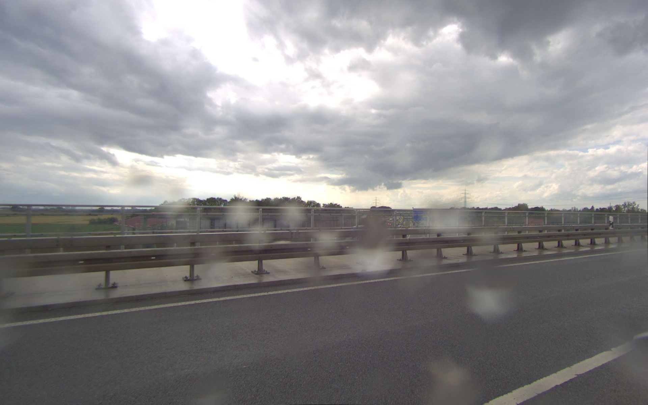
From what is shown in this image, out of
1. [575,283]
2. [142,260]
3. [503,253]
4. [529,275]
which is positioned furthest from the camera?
[503,253]

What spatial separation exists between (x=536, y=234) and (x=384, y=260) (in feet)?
22.5

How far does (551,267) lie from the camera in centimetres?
829

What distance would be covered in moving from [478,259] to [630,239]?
468 inches

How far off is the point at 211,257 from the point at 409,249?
20.9 ft

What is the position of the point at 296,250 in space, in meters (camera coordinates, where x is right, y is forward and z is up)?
(-0.63, 6.95, -0.93)

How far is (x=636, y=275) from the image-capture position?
7422 millimetres

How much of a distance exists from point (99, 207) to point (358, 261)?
257 inches

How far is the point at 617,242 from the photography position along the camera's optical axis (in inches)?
556

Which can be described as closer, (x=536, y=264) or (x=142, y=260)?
(x=142, y=260)

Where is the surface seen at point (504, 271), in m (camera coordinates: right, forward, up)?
(4.11, 7.66, -1.48)

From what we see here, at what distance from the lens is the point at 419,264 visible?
809cm

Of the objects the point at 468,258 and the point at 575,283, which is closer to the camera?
the point at 575,283

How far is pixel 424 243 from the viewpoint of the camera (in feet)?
29.2

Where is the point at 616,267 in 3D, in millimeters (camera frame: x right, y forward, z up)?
(7320, 8382, -1510)

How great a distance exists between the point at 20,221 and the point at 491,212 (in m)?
17.0

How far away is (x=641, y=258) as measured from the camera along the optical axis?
1008 centimetres

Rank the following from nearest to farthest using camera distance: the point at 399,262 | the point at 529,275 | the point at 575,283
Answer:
1. the point at 575,283
2. the point at 529,275
3. the point at 399,262

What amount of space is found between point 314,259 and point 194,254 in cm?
263

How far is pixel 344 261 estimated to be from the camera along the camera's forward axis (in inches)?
316

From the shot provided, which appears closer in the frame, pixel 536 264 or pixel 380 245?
pixel 380 245

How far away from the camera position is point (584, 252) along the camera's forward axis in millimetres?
11162

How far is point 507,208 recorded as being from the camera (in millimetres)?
16579
